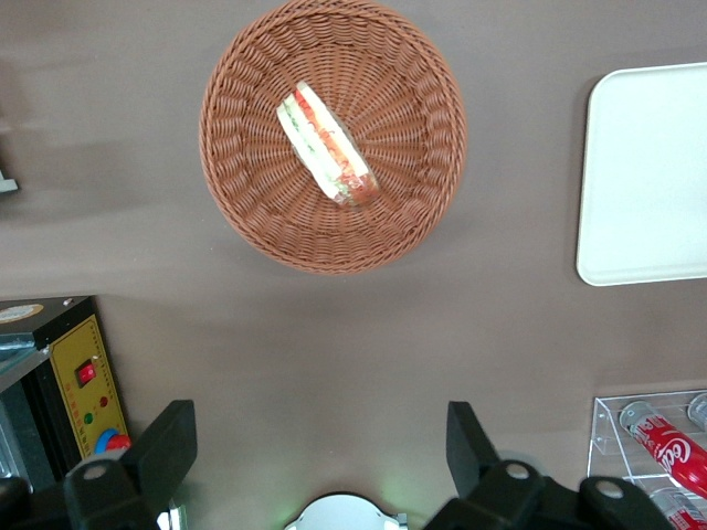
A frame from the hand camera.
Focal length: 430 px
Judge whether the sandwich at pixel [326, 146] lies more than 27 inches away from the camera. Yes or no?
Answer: no
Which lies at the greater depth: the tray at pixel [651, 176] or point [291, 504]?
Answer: Point [291, 504] is further.
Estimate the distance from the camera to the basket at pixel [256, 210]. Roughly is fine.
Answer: Roughly 20 inches from the viewpoint.
